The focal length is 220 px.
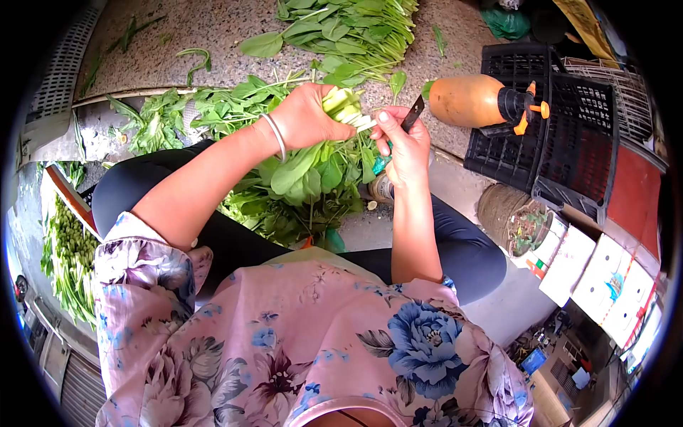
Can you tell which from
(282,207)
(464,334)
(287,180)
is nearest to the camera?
(464,334)

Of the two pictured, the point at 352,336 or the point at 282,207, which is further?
the point at 282,207

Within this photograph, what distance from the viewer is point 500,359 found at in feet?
0.410

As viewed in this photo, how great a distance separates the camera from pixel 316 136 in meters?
0.218

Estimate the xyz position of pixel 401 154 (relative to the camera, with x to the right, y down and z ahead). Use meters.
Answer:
(0.073, -0.087, 0.259)

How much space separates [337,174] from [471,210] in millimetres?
725

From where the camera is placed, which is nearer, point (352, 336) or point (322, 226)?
point (352, 336)

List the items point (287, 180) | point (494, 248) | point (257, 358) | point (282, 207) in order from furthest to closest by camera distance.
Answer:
point (282, 207) → point (494, 248) → point (287, 180) → point (257, 358)

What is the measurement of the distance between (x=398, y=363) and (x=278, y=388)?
0.327 ft

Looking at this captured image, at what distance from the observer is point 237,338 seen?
0.134m

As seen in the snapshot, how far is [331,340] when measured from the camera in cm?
14.9

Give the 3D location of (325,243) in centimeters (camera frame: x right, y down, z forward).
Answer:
(-4.4, 5.0, 55.3)

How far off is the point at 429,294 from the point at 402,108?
257 millimetres

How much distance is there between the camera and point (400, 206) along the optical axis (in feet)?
1.018

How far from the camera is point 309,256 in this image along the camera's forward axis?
35.2 cm

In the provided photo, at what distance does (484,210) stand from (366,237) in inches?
21.38

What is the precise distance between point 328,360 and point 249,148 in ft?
0.618

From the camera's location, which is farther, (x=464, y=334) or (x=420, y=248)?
(x=420, y=248)

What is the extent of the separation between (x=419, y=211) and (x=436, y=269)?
0.102 m

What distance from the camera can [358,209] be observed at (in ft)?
2.072

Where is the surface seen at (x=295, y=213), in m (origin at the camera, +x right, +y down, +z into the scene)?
(-0.107, -0.023, 0.488)

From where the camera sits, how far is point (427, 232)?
0.303 metres

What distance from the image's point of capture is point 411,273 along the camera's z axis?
0.318 meters
